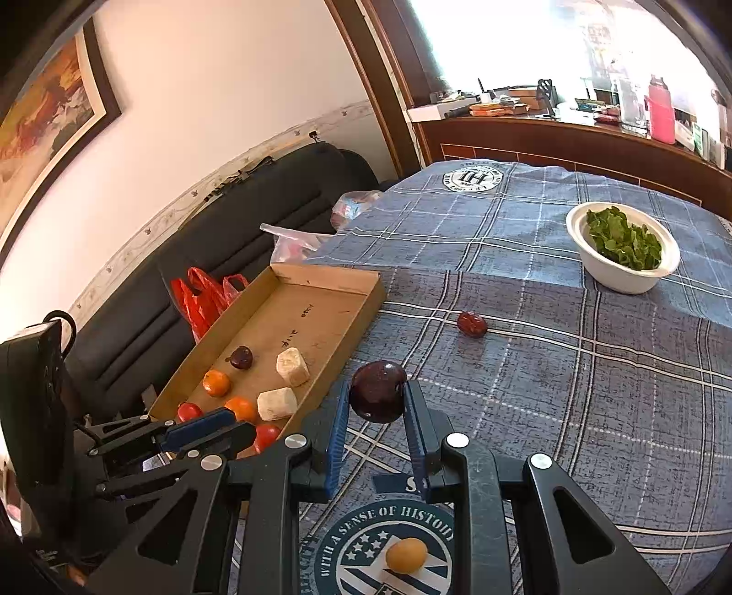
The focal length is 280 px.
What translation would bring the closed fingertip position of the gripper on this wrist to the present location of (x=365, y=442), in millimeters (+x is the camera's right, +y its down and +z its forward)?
(-7, 71, 90)

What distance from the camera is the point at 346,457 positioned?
213 millimetres

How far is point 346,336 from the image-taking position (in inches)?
10.73

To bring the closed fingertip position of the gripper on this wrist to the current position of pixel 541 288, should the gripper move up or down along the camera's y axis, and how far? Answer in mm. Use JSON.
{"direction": "up", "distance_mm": 63}

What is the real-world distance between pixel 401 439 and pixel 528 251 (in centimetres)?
27.4

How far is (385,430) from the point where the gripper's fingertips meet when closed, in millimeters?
113

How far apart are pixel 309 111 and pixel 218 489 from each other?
160.3cm

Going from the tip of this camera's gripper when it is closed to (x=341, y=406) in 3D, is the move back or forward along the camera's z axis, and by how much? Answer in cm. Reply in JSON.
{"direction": "back", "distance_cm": 3.1}

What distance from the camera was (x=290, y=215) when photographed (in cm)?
111.8

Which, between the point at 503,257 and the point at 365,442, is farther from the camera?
the point at 503,257

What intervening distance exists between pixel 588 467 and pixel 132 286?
56.86 inches

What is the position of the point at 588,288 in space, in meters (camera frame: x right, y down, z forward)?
(0.236, -0.029, 0.243)

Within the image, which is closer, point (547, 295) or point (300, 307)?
point (547, 295)

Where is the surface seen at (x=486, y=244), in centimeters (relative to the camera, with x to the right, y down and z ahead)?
(15.1, -9.4, 34.8)

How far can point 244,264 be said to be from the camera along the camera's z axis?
3.474 feet

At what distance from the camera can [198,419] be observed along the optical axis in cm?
15.0

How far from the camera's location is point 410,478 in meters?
0.19

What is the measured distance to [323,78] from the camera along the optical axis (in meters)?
1.12

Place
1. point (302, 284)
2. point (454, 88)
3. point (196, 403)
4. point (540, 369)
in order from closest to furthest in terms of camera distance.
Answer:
point (540, 369)
point (196, 403)
point (302, 284)
point (454, 88)

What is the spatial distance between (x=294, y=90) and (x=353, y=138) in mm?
441

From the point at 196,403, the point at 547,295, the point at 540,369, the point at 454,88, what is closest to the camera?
the point at 540,369

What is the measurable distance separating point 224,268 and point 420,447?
115.3 centimetres

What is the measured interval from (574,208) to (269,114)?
4.673ft

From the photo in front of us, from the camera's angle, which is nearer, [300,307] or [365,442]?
[365,442]

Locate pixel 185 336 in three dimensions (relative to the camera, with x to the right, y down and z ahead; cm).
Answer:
(-76.6, 8.9, 96.9)

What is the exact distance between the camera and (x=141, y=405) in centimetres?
92.7

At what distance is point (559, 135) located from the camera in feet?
1.68
